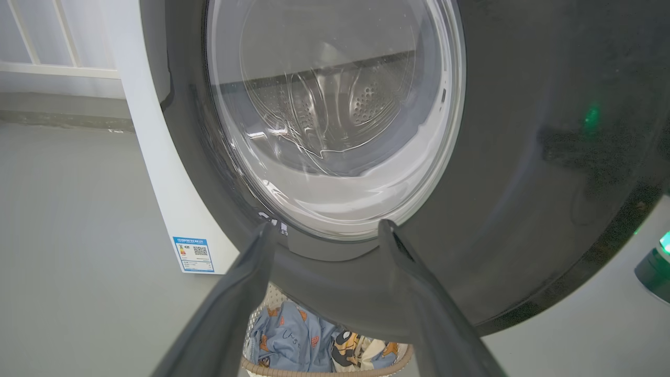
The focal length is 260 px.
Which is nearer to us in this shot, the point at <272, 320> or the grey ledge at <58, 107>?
point at <272, 320>
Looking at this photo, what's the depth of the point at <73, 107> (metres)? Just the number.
1.107
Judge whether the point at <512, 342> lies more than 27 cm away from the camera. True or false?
true
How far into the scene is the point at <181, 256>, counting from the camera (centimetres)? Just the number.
52.5
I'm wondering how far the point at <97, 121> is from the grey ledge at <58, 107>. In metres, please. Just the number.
0.227
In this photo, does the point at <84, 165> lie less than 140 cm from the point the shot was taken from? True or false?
true
